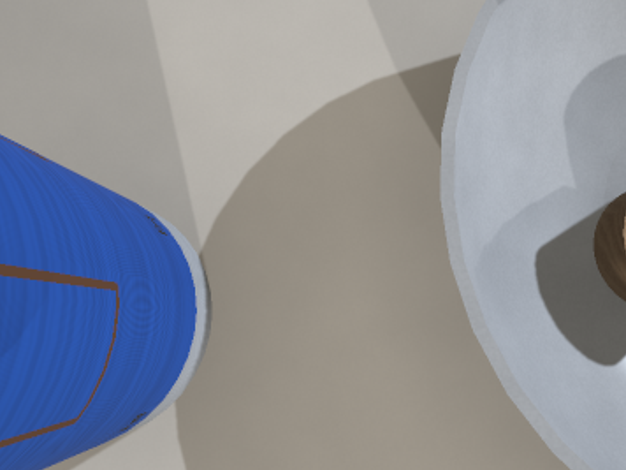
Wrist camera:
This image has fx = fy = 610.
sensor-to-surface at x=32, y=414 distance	95 mm.
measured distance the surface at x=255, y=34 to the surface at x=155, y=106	37 mm.
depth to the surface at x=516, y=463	161 mm.
